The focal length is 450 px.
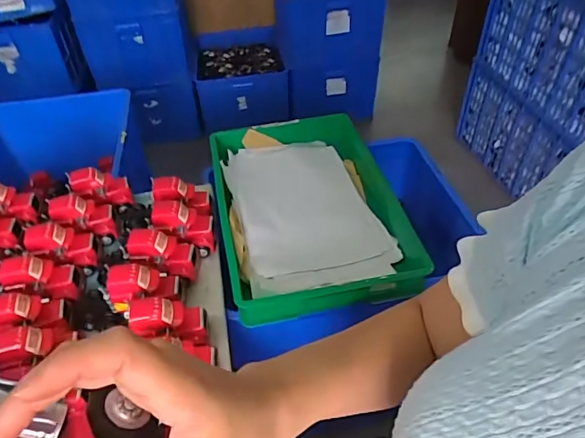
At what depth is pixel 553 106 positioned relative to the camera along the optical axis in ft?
5.931

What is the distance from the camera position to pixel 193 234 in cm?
90.9

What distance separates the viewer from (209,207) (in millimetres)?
955

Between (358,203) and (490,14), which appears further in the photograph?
(490,14)

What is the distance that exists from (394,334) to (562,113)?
176.3 centimetres

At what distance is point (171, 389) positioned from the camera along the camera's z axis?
0.614ft

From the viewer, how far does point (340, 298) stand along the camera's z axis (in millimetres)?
825

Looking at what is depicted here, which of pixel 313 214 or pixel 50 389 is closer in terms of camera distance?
pixel 50 389

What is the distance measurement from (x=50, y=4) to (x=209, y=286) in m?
1.924

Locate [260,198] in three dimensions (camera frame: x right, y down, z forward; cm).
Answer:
(-7.5, -4.6, 104.8)

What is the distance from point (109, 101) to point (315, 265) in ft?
3.471

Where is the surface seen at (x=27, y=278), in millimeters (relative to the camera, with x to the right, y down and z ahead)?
(-473, 107, 791)

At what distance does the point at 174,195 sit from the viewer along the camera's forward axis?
94.1 centimetres

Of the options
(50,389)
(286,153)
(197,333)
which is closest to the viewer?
(50,389)

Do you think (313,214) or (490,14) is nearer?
(313,214)

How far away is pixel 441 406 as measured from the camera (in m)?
0.244

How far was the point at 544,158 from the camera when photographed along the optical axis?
1.917 metres

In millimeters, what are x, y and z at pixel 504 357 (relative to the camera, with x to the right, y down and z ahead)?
(102, 68, 225)

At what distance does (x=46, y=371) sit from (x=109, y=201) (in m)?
0.911

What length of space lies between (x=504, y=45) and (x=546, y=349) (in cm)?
214.1

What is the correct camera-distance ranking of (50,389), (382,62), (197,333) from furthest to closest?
(382,62) → (197,333) → (50,389)

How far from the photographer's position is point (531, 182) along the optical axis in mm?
2029

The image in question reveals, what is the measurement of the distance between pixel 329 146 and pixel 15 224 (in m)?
0.759
